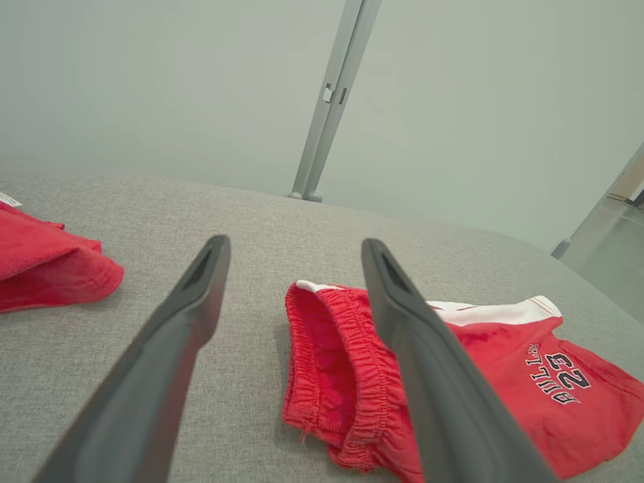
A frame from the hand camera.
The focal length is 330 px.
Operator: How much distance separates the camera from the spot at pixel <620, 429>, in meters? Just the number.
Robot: 0.262
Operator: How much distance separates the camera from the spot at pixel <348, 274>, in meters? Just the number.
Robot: 0.341
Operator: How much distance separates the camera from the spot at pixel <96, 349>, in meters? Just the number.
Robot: 0.189
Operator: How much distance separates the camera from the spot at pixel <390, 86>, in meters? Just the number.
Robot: 0.720
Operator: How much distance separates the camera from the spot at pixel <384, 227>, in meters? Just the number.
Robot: 0.482
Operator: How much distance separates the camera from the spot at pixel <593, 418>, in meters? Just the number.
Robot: 0.261
